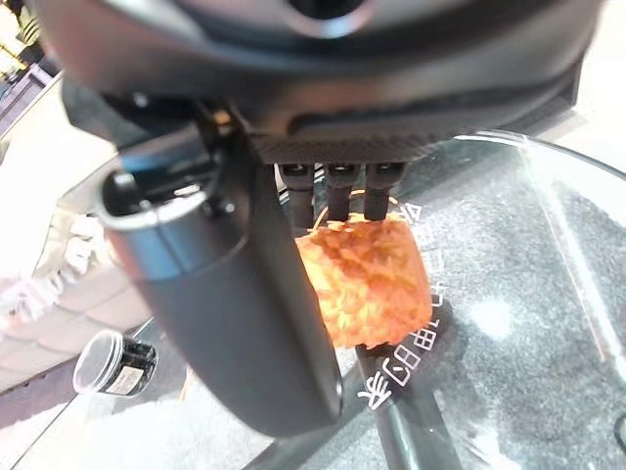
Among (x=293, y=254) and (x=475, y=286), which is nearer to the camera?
(x=293, y=254)

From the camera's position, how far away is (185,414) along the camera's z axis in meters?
0.293

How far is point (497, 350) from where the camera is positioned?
0.180 metres

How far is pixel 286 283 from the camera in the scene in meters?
0.062

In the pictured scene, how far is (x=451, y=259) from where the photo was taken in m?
0.221

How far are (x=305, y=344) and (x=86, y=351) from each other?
1.147ft

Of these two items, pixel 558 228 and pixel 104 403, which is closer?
pixel 558 228

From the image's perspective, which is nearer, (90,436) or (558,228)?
(558,228)

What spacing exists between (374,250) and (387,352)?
96 mm

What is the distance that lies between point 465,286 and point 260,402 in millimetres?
184

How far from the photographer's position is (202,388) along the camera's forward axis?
0.298 m

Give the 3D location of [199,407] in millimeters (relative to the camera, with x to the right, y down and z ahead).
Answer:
(-106, 159, 288)

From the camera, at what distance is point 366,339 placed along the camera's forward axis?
14.8cm

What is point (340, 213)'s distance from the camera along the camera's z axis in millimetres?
154

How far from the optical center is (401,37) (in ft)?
0.135

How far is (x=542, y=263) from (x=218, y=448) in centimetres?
28.8

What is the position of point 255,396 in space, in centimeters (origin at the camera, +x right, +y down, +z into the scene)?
(-1.2, 3.5, 6.8)
